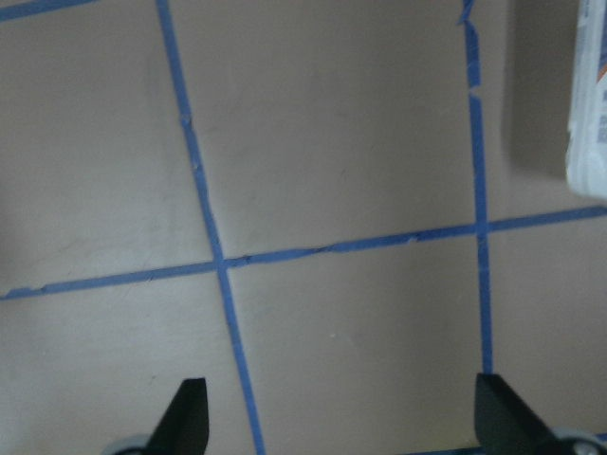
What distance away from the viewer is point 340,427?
454mm

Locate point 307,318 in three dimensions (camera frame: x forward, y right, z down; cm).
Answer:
(42.1, -0.1, 9.1)

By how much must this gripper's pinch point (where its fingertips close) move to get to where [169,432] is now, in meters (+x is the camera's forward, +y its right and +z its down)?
(-0.047, -0.047, -0.006)

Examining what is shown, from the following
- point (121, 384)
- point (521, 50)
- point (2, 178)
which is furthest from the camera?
point (121, 384)

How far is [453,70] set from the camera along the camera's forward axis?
352mm

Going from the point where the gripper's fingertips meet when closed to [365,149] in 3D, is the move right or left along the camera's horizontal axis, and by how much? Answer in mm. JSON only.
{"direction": "right", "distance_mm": 37}

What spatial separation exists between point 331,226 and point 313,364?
14.4cm

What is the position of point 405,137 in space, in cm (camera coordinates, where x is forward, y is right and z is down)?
(36.9, 8.1, -7.3)

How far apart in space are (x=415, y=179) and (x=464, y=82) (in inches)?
3.40

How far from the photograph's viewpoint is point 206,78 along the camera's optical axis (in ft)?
1.189

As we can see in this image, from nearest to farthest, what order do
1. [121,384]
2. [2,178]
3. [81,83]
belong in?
[81,83] < [2,178] < [121,384]

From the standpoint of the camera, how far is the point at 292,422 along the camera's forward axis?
45.5 centimetres

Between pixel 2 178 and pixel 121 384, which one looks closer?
pixel 2 178

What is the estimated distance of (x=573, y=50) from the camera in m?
0.344

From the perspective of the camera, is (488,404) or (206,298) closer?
(488,404)

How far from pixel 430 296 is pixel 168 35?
320 millimetres

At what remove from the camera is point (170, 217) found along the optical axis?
0.398 metres

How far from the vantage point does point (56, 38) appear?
359mm

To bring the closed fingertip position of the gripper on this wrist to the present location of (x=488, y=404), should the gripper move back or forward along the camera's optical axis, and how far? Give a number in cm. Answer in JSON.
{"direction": "back", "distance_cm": 2.5}

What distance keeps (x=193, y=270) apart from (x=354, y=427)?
23.2 cm

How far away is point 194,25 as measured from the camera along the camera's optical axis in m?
0.351

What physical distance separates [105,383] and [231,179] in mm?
257

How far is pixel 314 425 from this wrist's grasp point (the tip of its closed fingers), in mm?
330

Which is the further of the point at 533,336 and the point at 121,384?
the point at 121,384

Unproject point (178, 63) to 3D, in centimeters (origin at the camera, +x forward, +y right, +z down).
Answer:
(36.0, -10.7, -13.3)

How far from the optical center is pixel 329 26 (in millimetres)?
347

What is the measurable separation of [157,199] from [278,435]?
10.77 inches
